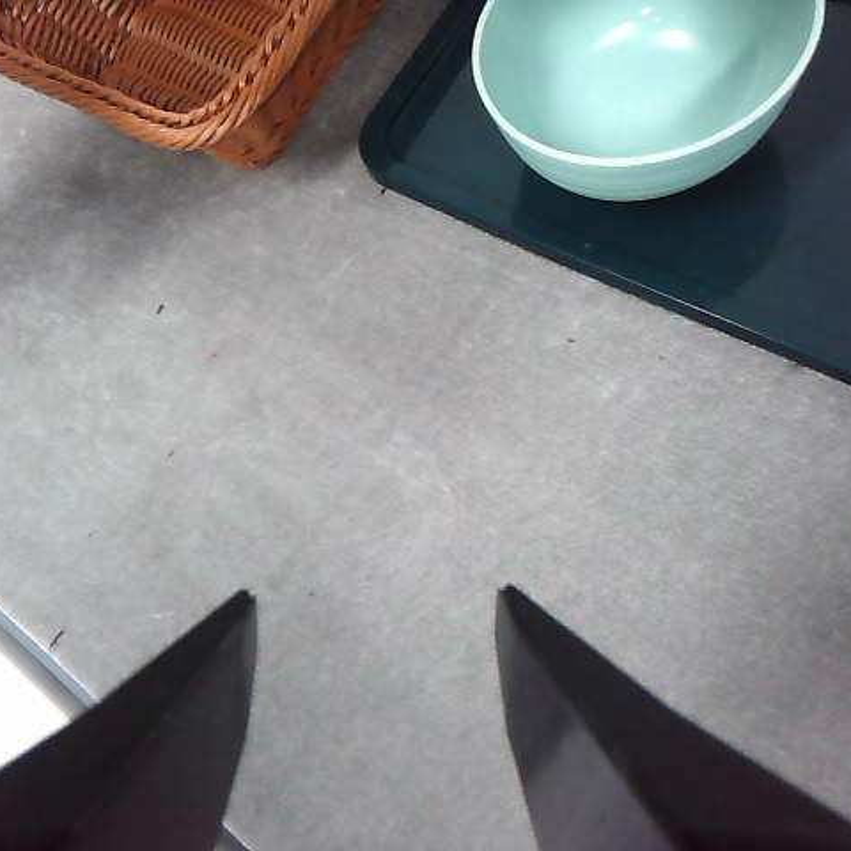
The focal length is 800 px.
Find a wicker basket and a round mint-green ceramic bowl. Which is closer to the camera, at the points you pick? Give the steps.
Wicker basket: at (163, 89), depth ≈ 42.8 cm
Round mint-green ceramic bowl: at (628, 98), depth ≈ 33.9 cm
Comparison: 33.9 < 42.8
Closer to the camera: round mint-green ceramic bowl
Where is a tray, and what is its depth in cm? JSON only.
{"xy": [796, 252], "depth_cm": 29.9}
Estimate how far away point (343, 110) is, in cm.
39.6
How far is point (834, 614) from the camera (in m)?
0.258
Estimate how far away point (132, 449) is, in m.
0.364
